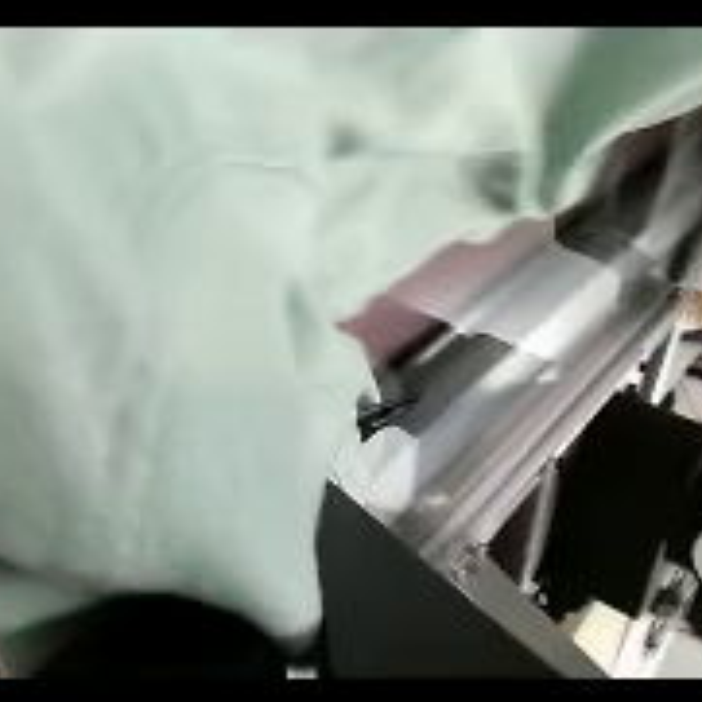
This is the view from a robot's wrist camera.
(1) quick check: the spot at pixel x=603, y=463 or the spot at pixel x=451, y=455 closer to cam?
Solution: the spot at pixel x=451, y=455
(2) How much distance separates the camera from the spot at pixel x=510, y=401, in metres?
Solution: about 0.510 m
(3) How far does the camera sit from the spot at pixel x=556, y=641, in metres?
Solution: about 0.455 m
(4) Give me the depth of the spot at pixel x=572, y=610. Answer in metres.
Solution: about 0.692 m
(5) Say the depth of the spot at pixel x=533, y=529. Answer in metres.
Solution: about 0.599 m
